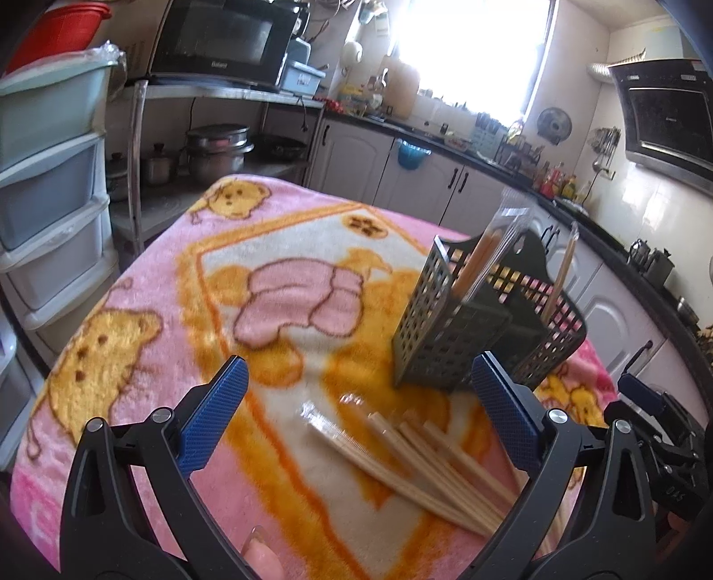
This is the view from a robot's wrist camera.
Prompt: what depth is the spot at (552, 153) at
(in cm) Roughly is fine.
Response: That's 149cm.

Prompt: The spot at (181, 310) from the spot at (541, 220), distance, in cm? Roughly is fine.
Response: 143cm or so.

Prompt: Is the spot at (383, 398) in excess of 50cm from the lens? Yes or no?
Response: No

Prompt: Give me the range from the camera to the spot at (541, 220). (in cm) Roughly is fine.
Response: About 110cm from the camera.

